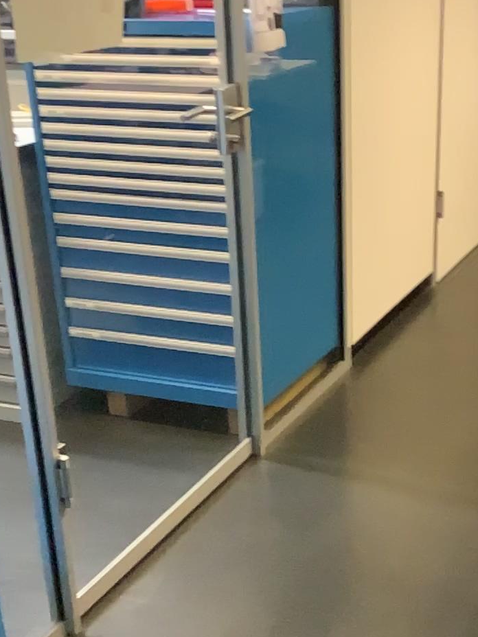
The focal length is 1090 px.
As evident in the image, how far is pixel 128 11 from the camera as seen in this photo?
12.4 ft

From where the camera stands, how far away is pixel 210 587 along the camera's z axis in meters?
2.67

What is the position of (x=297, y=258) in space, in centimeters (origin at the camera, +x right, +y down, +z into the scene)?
(20, -20, 370)

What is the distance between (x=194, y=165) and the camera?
10.8 ft

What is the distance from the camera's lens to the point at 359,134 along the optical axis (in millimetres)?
4005

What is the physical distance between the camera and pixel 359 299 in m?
4.21

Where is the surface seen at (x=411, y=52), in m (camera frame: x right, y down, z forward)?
(0.69, -1.05, 4.44)

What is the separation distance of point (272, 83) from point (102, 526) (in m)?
1.38

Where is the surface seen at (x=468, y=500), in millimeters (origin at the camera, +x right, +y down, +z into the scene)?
(642, 508, 3005)

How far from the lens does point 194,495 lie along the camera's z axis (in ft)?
9.96

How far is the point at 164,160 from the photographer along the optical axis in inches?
132

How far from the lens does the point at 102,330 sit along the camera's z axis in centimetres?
364

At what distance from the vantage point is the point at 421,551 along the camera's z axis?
9.07ft
